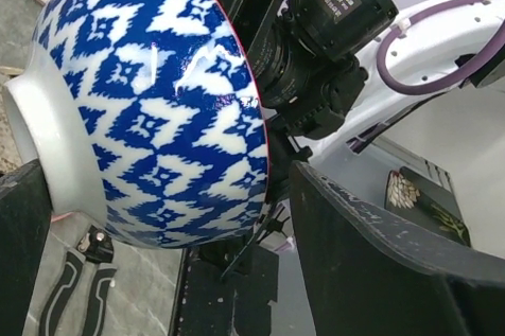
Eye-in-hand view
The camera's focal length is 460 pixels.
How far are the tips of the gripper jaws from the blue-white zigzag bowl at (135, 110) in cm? 3.0
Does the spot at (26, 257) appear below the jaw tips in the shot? yes
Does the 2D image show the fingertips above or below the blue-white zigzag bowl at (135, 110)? below
